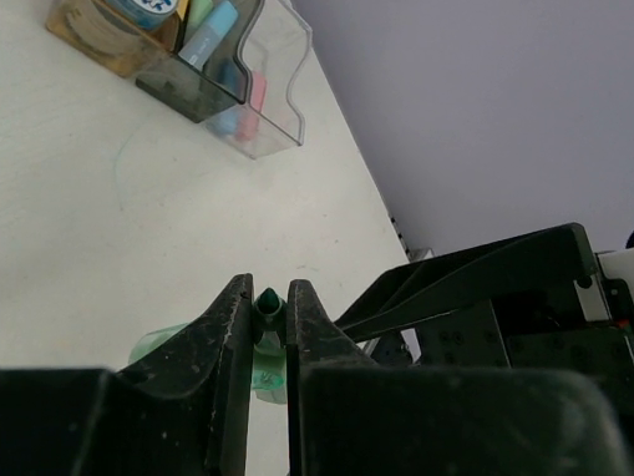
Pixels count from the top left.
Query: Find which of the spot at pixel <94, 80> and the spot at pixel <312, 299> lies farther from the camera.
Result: The spot at pixel <94, 80>
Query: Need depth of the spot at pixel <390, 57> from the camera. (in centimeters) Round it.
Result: 69 centimeters
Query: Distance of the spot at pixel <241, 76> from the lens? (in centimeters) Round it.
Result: 45 centimeters
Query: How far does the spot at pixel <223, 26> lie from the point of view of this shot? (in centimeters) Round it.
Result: 47 centimeters
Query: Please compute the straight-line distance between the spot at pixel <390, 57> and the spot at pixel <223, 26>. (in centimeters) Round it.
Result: 30 centimeters
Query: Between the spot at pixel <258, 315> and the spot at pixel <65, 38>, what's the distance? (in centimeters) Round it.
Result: 35 centimeters
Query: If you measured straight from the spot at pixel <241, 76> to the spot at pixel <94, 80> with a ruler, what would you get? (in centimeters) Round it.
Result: 13 centimeters
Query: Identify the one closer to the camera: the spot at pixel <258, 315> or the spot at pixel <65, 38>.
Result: The spot at pixel <258, 315>
